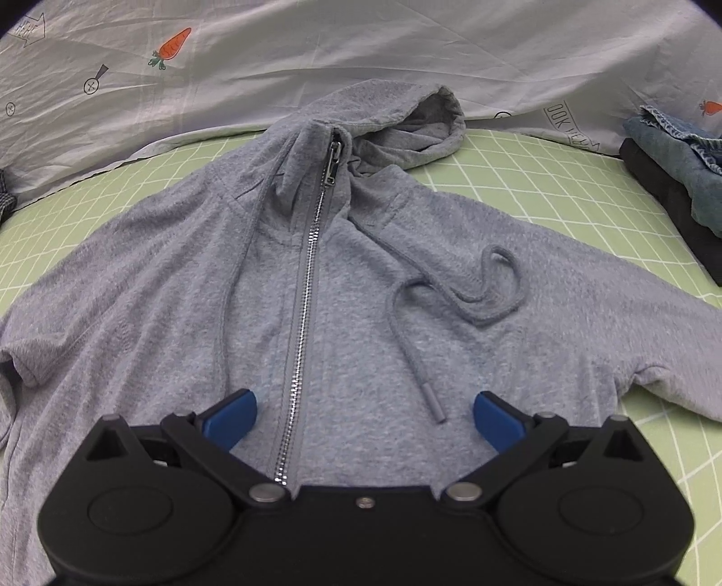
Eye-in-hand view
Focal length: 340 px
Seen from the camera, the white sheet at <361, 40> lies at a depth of 310 mm.
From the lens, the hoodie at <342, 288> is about 184 mm away.
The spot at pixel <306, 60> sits 323 mm from the camera.
